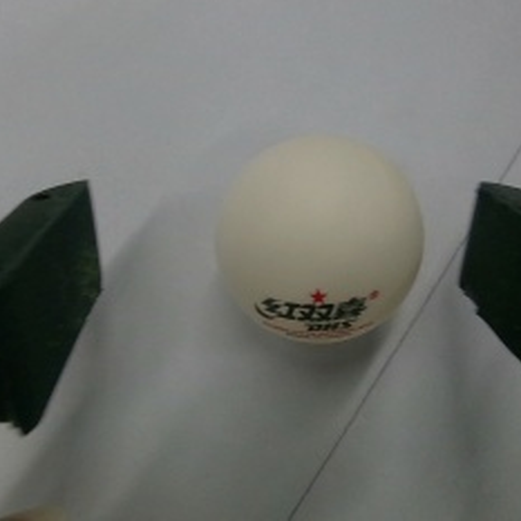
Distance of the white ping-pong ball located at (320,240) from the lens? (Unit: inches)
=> 3.0 inches
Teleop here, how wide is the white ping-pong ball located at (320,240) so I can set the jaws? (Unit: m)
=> 0.036 meters
